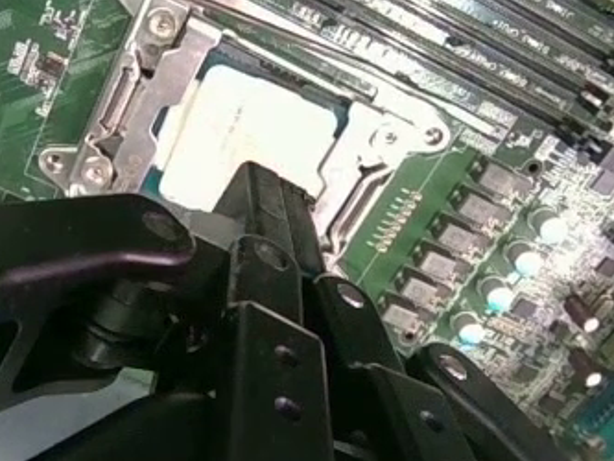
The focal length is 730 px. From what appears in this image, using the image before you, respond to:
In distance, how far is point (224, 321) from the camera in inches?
4.02

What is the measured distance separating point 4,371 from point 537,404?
215 mm

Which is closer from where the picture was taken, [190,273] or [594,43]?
[190,273]

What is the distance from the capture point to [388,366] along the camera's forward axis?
0.115 meters

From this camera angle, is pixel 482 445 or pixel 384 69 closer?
pixel 482 445

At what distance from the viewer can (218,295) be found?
11.4cm

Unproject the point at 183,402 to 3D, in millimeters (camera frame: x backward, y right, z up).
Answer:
(-88, -15, -21)

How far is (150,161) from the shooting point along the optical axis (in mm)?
205

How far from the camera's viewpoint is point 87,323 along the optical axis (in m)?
0.106

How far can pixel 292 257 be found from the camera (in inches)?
5.19

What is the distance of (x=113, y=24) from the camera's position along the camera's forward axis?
194 mm

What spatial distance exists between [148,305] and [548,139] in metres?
0.151

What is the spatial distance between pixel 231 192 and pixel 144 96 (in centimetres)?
5.4

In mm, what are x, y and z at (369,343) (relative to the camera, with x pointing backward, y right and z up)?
(-119, 10, -18)

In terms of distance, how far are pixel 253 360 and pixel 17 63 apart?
143 millimetres

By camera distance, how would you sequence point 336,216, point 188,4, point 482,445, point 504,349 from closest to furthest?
point 482,445
point 188,4
point 336,216
point 504,349

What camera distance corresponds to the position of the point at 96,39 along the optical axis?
0.195 meters
